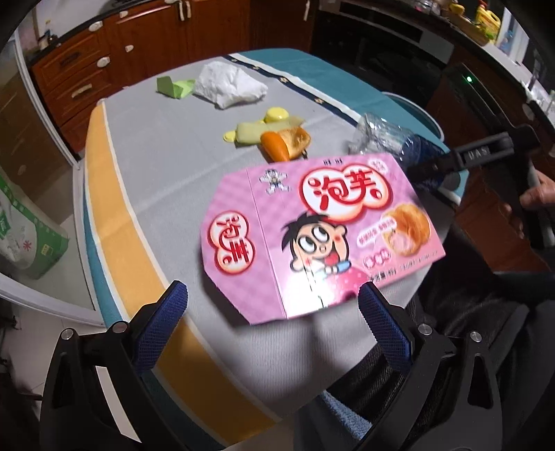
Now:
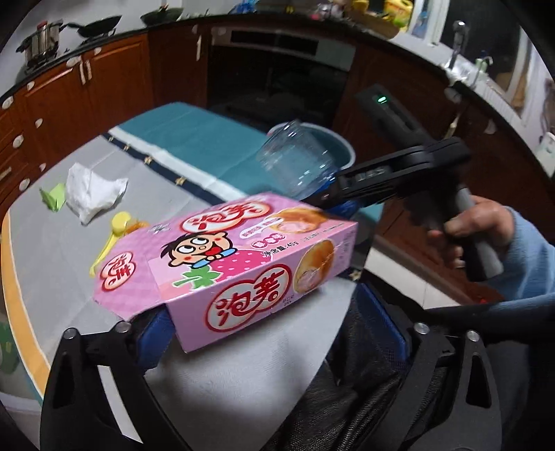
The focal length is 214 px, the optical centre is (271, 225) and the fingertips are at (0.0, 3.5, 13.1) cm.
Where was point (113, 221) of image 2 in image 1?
[269, 111]
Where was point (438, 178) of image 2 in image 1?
[516, 159]
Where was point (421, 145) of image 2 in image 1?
[506, 131]
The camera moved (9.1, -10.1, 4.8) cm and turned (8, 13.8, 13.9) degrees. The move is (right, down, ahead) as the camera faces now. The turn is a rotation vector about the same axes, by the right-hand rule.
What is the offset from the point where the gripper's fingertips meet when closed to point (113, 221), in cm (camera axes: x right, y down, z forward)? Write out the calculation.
In image 1: (269, 111)
Lens distortion: too large to triangulate
Depth ≈ 21.2 cm
Right of the camera ≈ -19.7 cm
Down from the camera ≈ -0.5 cm
Offset = (right, down, depth) - fingertips = (-19.7, -0.5, 21.2) - (0.0, 3.5, 13.1) = (-19.7, -4.0, 8.1) cm
Between the fingers? no
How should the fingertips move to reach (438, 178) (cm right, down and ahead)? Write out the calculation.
In image 1: (516, 159)
Lens distortion: too large to triangulate
Depth ≈ 12.4 cm
Right of the camera ≈ 12.9 cm
Down from the camera ≈ -3.6 cm
Offset = (right, down, depth) - fingertips = (12.9, -3.6, 12.4) - (0.0, 3.5, 13.1) = (12.9, -7.1, -0.7) cm
Between the fingers? no
